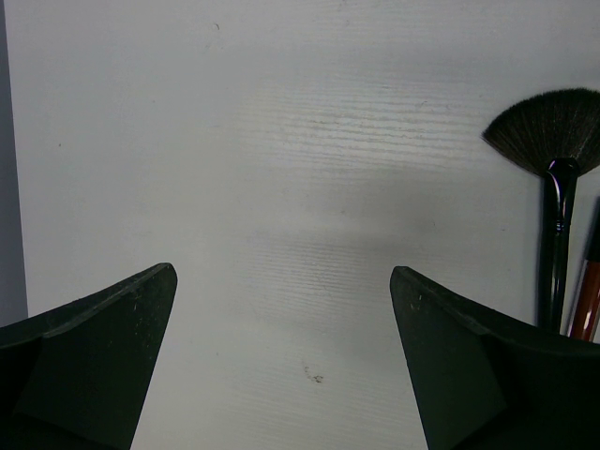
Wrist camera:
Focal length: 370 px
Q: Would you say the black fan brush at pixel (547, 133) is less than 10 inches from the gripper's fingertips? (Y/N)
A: Y
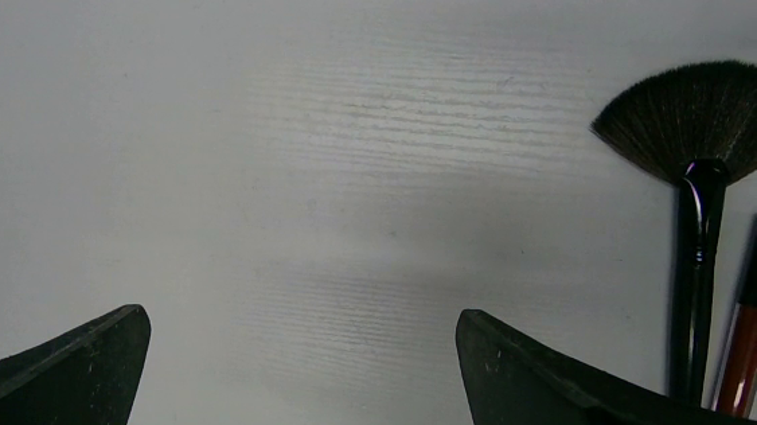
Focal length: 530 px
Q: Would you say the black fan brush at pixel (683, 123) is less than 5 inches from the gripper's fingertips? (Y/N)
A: N
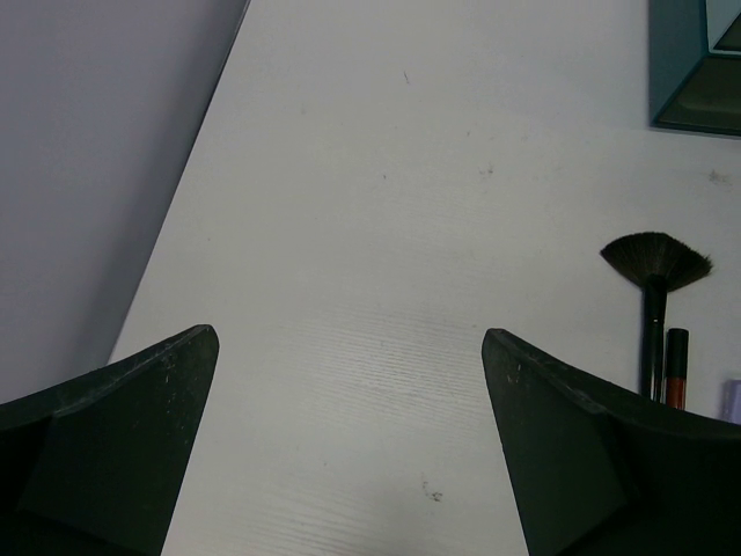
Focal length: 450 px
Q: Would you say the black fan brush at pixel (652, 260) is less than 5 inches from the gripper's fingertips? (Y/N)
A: N
